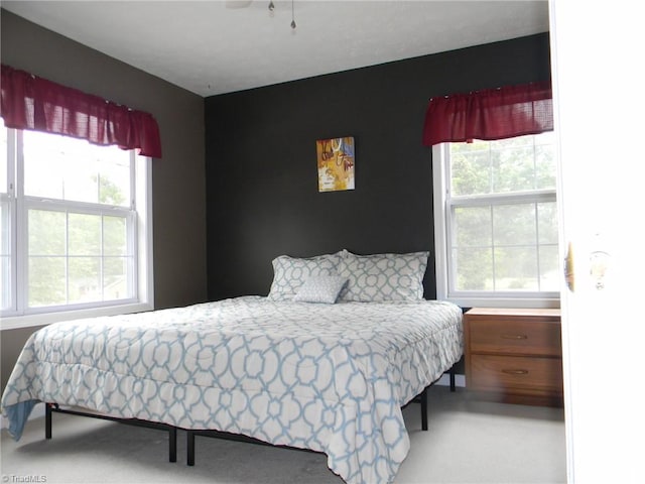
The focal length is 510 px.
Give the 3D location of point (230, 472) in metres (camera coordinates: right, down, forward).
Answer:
(-0.44, 1.10, 2.45)

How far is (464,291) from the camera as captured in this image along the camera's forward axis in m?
4.18

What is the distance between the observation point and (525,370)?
134 inches

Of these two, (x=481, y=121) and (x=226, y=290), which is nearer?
(x=481, y=121)

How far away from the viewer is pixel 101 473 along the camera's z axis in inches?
96.0

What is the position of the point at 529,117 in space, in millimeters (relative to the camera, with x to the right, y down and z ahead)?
(1564, -940, 3854)

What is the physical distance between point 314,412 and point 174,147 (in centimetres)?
344

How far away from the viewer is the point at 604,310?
19.0 inches

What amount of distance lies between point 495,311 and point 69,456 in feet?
9.38

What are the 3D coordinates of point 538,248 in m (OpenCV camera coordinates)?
(1.67, 0.05, 3.94)

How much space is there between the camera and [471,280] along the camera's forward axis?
4.18 metres

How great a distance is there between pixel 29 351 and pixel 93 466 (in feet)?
2.57

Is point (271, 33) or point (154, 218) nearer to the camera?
point (271, 33)

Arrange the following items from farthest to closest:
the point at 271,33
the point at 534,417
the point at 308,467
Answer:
the point at 271,33 > the point at 534,417 > the point at 308,467

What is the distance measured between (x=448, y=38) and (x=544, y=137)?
1064 mm

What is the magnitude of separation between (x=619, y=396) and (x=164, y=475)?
2.40 meters

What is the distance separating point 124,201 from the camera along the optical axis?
4355 millimetres

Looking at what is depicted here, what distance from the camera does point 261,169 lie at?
5.00 m

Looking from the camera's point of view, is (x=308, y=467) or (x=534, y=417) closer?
(x=308, y=467)

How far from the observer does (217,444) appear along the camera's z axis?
283 centimetres

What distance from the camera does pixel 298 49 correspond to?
4137 mm

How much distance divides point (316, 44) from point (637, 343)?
3962 mm

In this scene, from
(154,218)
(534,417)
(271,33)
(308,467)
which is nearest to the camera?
(308,467)
